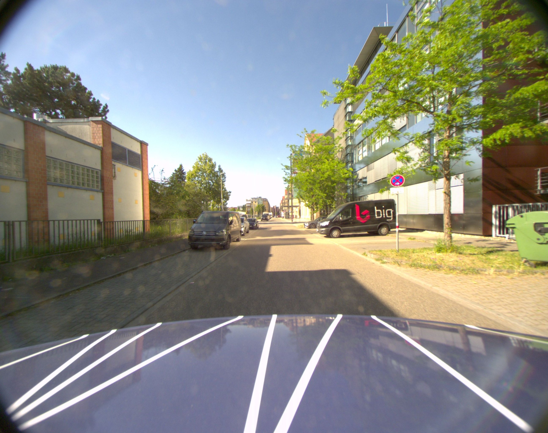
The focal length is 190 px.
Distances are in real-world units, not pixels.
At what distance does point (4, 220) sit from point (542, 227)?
1459cm

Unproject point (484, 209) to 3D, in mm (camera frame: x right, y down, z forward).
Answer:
(10425, -454, 9571)

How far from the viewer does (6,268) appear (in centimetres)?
478

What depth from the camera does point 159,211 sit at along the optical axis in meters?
15.9

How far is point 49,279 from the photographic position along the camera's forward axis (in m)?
5.21

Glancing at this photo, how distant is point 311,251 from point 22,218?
1039cm

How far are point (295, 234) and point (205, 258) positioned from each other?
32.0ft

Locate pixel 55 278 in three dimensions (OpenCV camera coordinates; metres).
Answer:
(-6.10, 1.66, 5.35)

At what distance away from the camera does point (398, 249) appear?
29.0ft

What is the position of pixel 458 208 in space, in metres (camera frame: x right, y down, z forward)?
(10.41, -0.57, 10.94)

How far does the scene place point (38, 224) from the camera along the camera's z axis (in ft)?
21.8

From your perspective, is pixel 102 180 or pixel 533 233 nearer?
pixel 533 233

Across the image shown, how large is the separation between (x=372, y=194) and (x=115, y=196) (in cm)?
2158

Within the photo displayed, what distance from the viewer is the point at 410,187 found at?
14.7 metres

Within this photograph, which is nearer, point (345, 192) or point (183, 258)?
point (183, 258)

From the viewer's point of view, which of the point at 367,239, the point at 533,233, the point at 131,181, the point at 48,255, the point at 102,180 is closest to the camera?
the point at 533,233

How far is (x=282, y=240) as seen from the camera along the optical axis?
43.5 feet

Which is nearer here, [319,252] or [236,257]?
[236,257]

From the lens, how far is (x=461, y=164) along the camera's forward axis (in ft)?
18.2

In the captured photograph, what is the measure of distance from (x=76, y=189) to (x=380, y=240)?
15.4 m

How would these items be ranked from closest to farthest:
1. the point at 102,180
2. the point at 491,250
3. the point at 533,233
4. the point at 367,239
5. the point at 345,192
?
the point at 533,233 < the point at 491,250 < the point at 102,180 < the point at 367,239 < the point at 345,192

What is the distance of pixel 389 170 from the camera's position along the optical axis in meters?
17.4

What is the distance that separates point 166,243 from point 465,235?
17092mm
